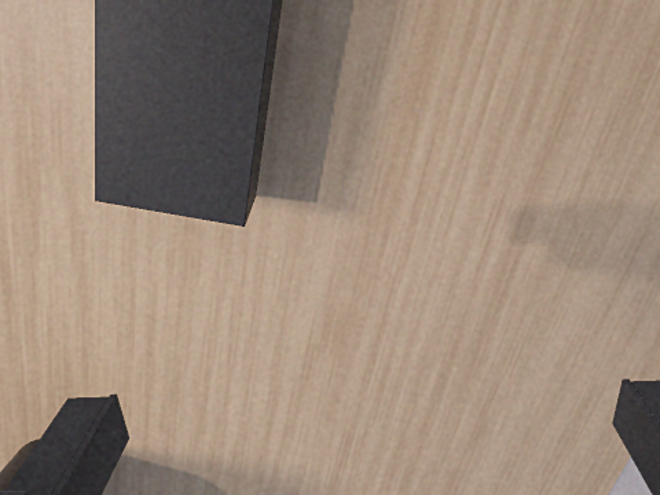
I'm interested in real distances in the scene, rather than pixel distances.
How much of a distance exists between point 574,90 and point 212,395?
23.2 cm

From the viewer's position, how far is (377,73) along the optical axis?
22.3 cm

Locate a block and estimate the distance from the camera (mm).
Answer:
(183,103), 197 mm

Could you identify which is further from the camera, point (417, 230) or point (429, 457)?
point (429, 457)

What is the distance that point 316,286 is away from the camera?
0.882 feet

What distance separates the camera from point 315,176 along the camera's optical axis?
24.4 cm

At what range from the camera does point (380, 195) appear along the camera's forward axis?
0.811 feet

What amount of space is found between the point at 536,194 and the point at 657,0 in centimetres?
8.9

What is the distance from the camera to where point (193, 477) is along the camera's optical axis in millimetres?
328

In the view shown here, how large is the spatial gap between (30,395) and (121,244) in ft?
0.35

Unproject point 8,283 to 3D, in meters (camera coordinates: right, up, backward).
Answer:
(-0.150, -0.017, -0.271)

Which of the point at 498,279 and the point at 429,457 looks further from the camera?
the point at 429,457

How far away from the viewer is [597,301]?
10.65 inches

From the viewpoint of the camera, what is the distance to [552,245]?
257 millimetres

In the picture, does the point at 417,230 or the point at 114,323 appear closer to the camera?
the point at 417,230

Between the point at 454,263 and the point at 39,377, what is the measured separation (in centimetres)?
21.9

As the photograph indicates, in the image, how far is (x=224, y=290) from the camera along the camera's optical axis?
0.27m

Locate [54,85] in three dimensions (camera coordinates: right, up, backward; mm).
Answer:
(-109, 64, -229)
